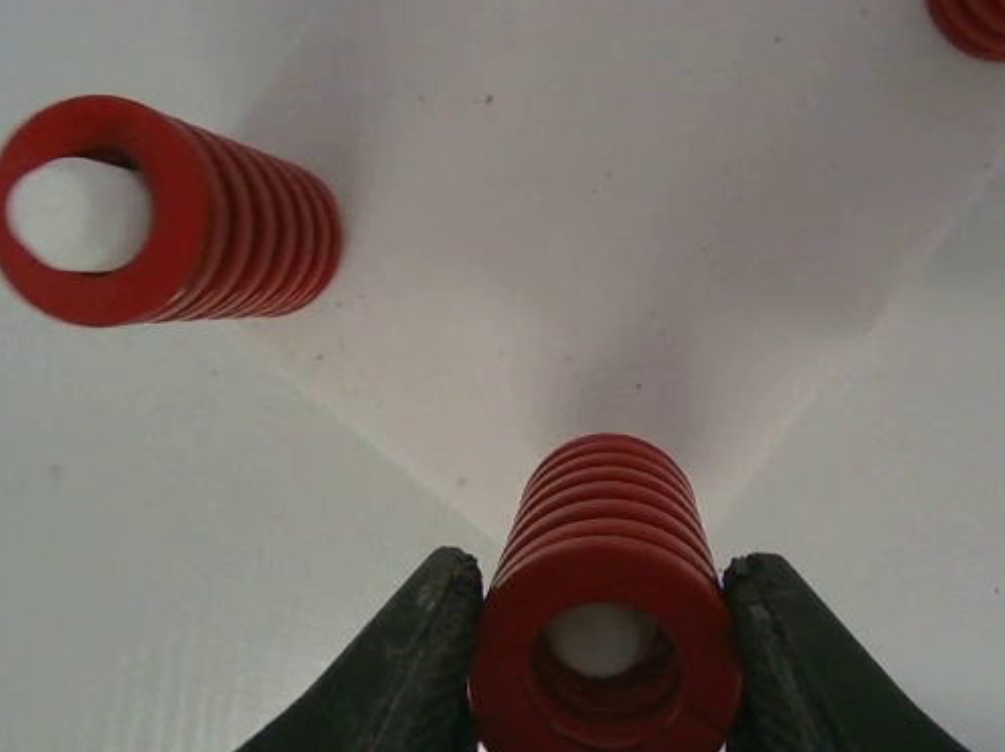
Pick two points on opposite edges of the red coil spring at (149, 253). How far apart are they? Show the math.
Actual span ≈ 2.8 cm
Edge pixels: (122, 324), (199, 131)
Span in pixels = sqrt((199 - 122)^2 + (324 - 131)^2) = 208 px
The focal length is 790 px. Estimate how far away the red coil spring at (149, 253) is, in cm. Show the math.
Distance from the camera = focal length * actual span / span in pixels = 790 * 2.8 / 208 = 10.6 cm
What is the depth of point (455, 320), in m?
0.157
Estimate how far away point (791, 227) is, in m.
0.155
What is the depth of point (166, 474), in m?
0.170
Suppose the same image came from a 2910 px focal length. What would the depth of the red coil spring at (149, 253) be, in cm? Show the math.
Distance from the camera = focal length * actual span / span in pixels = 2910 * 2.8 / 208 = 39.2 cm
